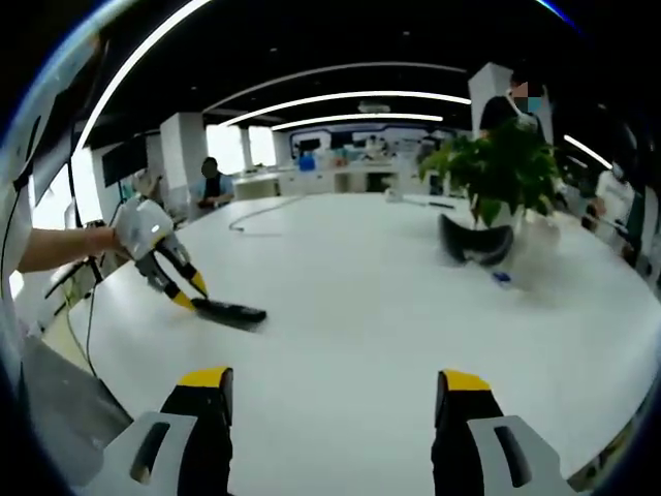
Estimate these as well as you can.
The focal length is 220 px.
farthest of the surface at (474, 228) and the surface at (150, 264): the surface at (474, 228)
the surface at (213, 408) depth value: 6 centimetres
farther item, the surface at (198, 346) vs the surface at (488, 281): the surface at (488, 281)
